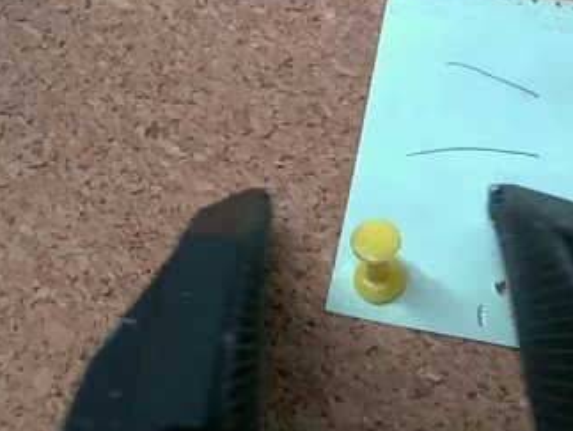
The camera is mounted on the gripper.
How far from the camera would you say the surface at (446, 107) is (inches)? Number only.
4.7

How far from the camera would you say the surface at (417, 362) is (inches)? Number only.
3.9

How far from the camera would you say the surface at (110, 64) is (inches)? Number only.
5.0

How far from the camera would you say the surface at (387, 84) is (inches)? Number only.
4.8

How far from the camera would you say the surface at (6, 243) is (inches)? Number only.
4.3

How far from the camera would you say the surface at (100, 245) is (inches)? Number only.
4.3

